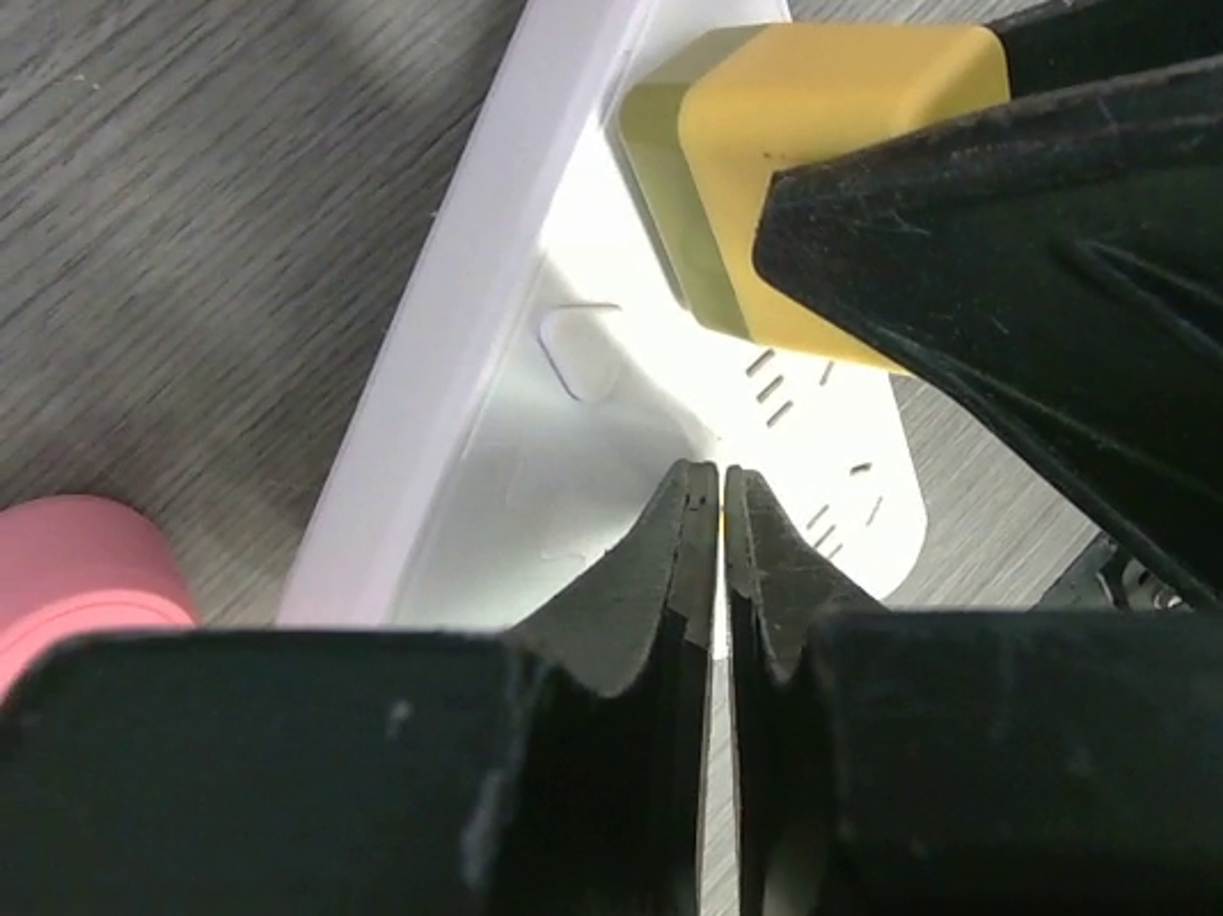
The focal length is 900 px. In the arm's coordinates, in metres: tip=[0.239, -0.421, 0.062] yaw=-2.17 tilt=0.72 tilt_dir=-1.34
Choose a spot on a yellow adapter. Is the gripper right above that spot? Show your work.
Yellow adapter: at (798, 154)
Where the gripper would land: (602, 391)
Error right in the image ~ -0.006 m (measured in the arm's xy plane; from this camera angle, the point appears right of the landing spot)
Error up in the image ~ 0.057 m
Image right, in the arm's axes = (cos(yaw), sin(yaw)) = (cos(-2.17), sin(-2.17)) = (-0.564, -0.826)
Image up, in the arm's axes = (-sin(yaw), cos(yaw)) = (0.826, -0.564)
Move = error right * image right + error up * image up = -0.006 * (-0.564, -0.826) + 0.057 * (0.826, -0.564) = (0.050, -0.027) m
New position = tip + move = (0.239, -0.421) + (0.050, -0.027) = (0.289, -0.448) m
Length of the move = sqrt(0.050**2 + (-0.027)**2) = 0.057 m
Lined up (within 0.02 m)? 0.057 >= 0.02, so no
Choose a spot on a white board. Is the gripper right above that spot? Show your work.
White board: at (493, 436)
Where the gripper would land: (602, 391)
Error right in the image ~ -0.036 m
Error up in the image ~ 0.017 m (measured in the arm's xy plane; from this camera angle, the point appears below the landing spot)
Image right, in the arm's axes = (cos(yaw), sin(yaw)) = (cos(-2.17), sin(-2.17)) = (-0.564, -0.826)
Image up, in the arm's axes = (-sin(yaw), cos(yaw)) = (0.826, -0.564)
Move = error right * image right + error up * image up = -0.036 * (-0.564, -0.826) + 0.017 * (0.826, -0.564) = (0.034, 0.020) m
New position = tip + move = (0.239, -0.421) + (0.034, 0.020) = (0.273, -0.401) m
Length of the move = sqrt(0.034**2 + 0.020**2) = 0.039 m
Lined up (within 0.02 m)? 0.039 >= 0.02, so no
